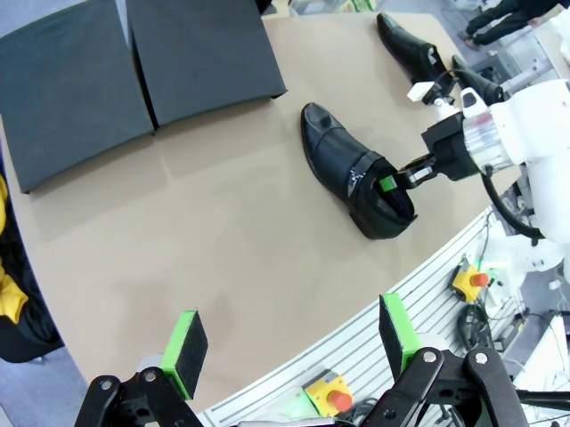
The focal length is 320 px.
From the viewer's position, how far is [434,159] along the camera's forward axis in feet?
1.387

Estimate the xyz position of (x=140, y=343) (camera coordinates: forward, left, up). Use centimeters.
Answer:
(40.7, 20.9, -18.0)

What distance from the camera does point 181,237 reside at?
1.508 ft

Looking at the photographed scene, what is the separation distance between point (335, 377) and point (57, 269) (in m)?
0.541

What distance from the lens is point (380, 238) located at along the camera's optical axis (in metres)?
0.541

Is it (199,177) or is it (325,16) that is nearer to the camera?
(199,177)

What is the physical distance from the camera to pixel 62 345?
2.337 feet

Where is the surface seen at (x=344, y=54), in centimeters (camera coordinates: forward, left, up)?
(64.4, -12.9, 36.2)

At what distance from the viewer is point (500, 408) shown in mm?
62

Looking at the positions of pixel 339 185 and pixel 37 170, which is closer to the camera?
pixel 37 170

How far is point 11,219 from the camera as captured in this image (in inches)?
25.97

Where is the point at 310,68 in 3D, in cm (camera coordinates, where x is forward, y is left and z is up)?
(60.4, -4.9, 30.4)

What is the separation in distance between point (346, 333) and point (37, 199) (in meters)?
0.641

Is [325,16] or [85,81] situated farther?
[325,16]

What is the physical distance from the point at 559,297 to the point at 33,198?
3142mm

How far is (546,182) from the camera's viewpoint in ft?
1.013

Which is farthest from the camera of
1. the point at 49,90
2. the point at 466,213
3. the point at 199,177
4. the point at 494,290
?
the point at 494,290

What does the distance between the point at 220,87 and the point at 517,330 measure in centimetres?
109.7

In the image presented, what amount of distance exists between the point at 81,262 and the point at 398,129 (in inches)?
25.52

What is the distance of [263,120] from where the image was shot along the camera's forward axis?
1.781 ft

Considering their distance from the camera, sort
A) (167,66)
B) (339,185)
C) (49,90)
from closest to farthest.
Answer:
(49,90)
(167,66)
(339,185)

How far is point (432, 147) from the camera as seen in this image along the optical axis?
0.418 metres

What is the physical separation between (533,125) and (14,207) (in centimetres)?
71.9
